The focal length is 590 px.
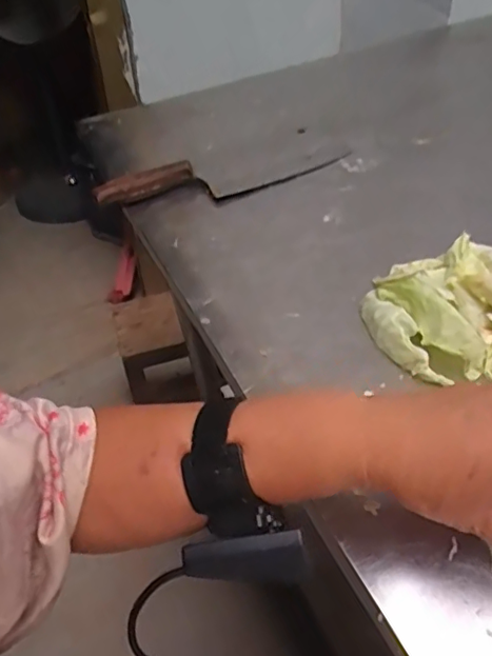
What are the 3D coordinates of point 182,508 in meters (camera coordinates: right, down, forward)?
(-0.035, 0.101, 0.331)

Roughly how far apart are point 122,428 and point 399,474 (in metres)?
0.157

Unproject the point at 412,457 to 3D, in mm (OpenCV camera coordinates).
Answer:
(84, 65, 297)

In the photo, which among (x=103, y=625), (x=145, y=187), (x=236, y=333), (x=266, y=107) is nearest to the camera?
(x=236, y=333)

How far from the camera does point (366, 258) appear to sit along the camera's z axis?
56.2cm

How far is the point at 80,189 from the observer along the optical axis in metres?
2.337

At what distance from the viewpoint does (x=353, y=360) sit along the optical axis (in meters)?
0.472

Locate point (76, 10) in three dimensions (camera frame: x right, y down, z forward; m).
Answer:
(-0.626, -1.175, 2.192)

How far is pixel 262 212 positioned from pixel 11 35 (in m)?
2.040

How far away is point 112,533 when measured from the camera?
1.110ft

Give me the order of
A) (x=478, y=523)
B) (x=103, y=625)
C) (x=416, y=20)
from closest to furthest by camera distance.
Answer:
(x=478, y=523), (x=103, y=625), (x=416, y=20)

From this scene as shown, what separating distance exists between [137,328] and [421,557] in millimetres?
1067

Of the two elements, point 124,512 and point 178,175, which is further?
point 178,175

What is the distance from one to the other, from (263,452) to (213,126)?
1.994 feet

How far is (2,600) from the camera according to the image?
301 millimetres

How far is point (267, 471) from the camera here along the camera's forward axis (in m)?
0.315

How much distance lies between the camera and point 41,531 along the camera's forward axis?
0.313 meters

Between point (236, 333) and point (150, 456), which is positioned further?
point (236, 333)

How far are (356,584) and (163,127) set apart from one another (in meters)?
0.684

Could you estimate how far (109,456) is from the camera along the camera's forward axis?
33.1 cm

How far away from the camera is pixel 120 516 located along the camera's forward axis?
333mm

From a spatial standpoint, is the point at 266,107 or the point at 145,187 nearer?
the point at 145,187

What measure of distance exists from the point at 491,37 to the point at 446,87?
0.959ft
